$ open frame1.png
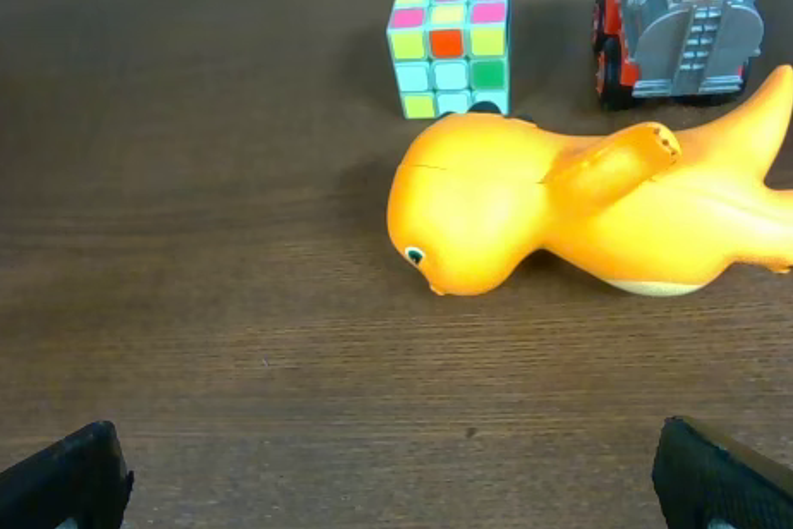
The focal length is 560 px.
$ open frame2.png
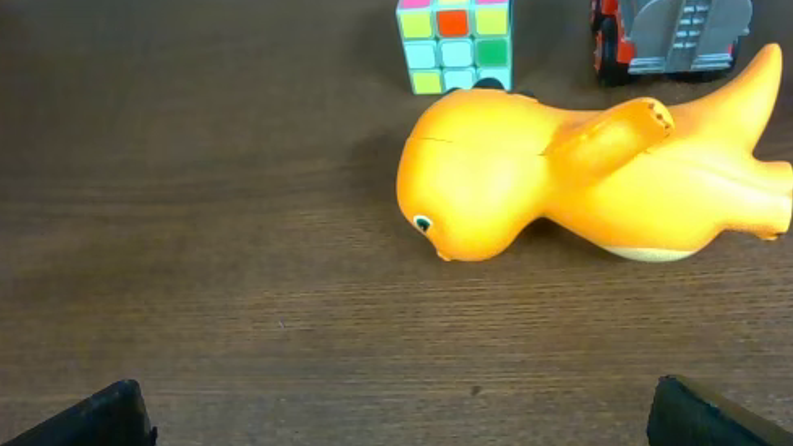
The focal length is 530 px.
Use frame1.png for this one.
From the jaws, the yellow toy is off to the right as seen in the photo.
